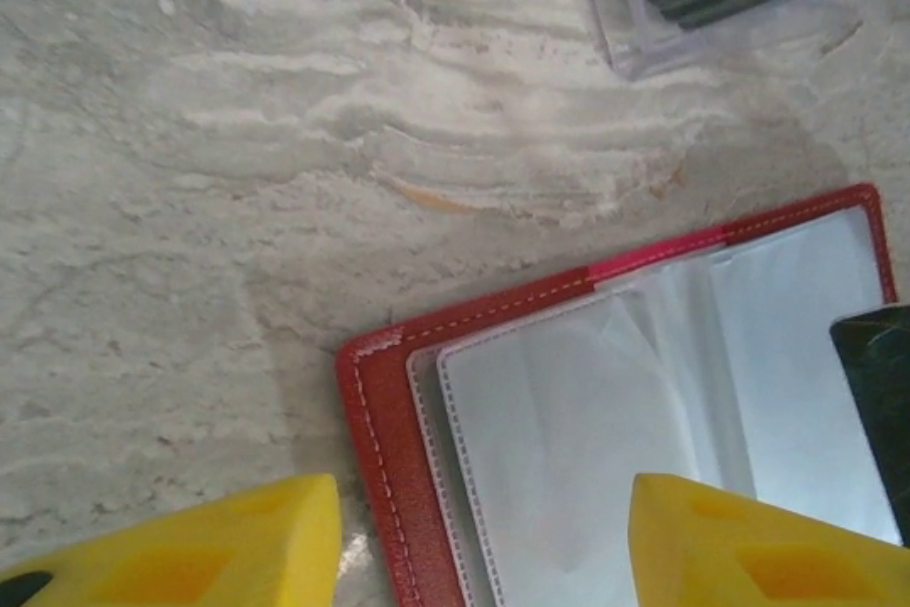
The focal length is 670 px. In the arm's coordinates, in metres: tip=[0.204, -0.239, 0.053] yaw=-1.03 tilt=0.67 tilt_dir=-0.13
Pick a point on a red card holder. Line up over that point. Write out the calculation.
Red card holder: pixel (374, 360)
Going straight down, the gripper lands at: (401, 459)
Gap right in the picture ≈ -0.005 m
Gap up in the picture ≈ 0.018 m
Picture right, in the arm's axes = (cos(yaw), sin(yaw)) = (cos(-1.03), sin(-1.03)) = (0.515, -0.857)
Picture up, in the arm's axes = (-sin(yaw), cos(yaw)) = (0.857, 0.515)
Move = gap right · picture right + gap up · picture up = -0.005 · (0.515, -0.857) + 0.018 · (0.857, 0.515) = (0.013, 0.014) m
Target = tip + move = (0.204, -0.239) + (0.013, 0.014) = (0.217, -0.225) m
Distance to move = √(0.013² + 0.014²) = 0.019 m
Already lined up (within 0.02 m)? 0.019 < 0.02, so yes
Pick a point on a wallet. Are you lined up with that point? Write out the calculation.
Wallet: pixel (509, 411)
Going straight down, the gripper lands at: (401, 459)
Gap right in the picture ≈ 0.023 m
Gap up in the picture ≈ 0.007 m
Picture right, in the arm's axes = (cos(yaw), sin(yaw)) = (cos(-1.03), sin(-1.03)) = (0.515, -0.857)
Picture up, in the arm's axes = (-sin(yaw), cos(yaw)) = (0.857, 0.515)
Move = gap right · picture right + gap up · picture up = 0.023 · (0.515, -0.857) + 0.007 · (0.857, 0.515) = (0.018, -0.016) m
Target = tip + move = (0.204, -0.239) + (0.018, -0.016) = (0.222, -0.255) m
Distance to move = √(0.018² + (-0.016)²) = 0.024 m
Lined up (within 0.02 m)? 0.024 ≥ 0.02, so no
